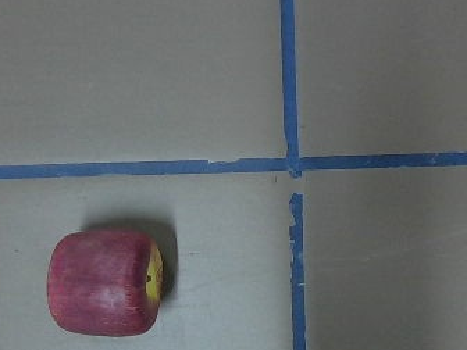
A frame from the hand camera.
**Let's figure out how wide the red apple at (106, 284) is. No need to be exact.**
Roughly 8cm

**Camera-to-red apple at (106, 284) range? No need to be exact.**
Roughly 43cm

